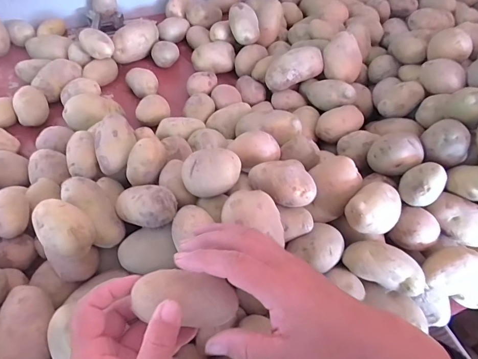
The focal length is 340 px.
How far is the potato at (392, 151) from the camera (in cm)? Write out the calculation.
Edges: (367, 154), (424, 154)
Physical size ~ 7.4 cm
Size in pixels = 424 - 367 = 57 px
Depth = focal length * physical size / size in pixels = 340 * 7.4 / 57 = 44.1 cm
